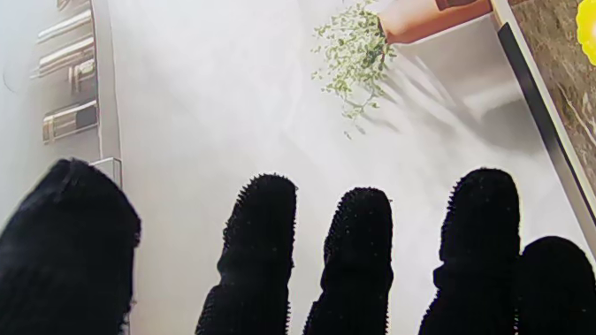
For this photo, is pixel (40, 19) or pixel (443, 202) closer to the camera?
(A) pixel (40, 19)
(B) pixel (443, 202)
(B)
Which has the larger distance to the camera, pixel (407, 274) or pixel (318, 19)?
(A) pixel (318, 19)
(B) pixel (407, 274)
(A)
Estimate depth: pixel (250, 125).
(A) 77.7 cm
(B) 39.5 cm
(A)
